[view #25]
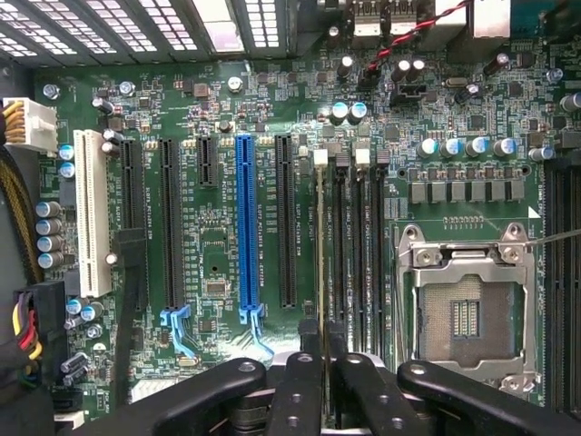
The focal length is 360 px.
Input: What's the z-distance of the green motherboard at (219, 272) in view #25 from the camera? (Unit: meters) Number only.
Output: 0.196
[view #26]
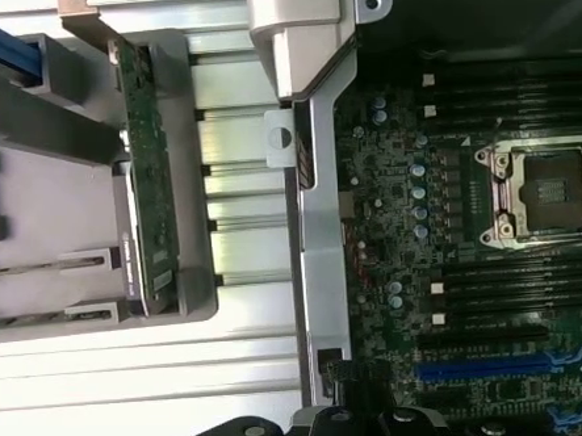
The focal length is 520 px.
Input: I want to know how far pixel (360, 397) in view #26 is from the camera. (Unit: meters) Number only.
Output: 0.130
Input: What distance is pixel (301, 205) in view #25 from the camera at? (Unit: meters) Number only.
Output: 0.194
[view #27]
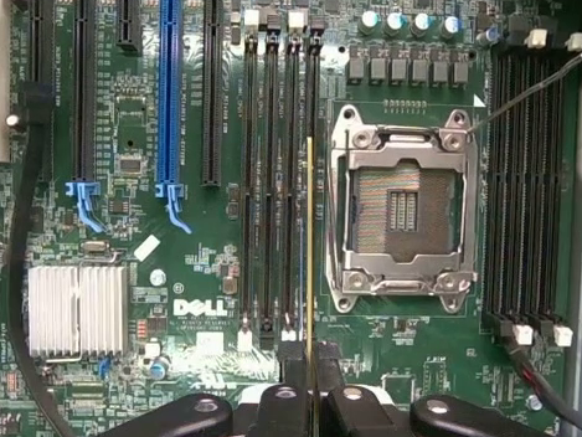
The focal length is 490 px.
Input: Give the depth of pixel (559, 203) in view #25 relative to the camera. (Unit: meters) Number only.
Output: 0.189
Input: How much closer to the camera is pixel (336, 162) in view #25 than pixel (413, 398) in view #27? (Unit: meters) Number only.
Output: 0.082
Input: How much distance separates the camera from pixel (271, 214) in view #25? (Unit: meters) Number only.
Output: 0.194
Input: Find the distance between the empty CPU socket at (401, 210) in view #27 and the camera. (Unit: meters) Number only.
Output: 0.247
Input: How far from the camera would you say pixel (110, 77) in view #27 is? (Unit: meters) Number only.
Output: 0.233
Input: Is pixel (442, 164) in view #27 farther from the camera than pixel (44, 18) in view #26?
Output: no
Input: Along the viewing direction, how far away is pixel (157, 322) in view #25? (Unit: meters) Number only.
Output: 0.197
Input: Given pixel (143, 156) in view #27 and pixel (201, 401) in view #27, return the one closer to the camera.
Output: pixel (201, 401) in view #27
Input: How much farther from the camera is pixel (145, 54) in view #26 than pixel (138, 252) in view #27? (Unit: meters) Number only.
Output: 0.092
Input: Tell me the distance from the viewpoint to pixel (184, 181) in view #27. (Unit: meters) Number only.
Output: 0.239
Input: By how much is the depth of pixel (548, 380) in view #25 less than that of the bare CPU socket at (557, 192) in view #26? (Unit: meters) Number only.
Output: 0.144
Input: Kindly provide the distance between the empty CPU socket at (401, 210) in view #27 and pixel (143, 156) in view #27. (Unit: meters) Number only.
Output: 0.131
